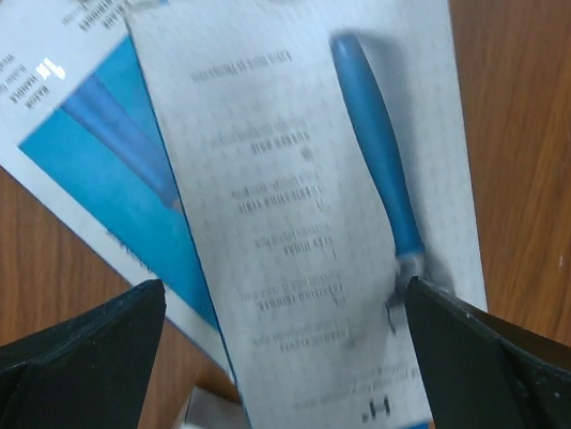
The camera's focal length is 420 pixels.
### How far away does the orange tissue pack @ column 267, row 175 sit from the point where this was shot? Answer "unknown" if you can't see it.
unknown

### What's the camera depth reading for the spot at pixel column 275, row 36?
14.8 centimetres

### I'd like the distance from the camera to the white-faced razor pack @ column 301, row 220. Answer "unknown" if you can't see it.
15.9 centimetres

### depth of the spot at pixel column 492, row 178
23.2 centimetres

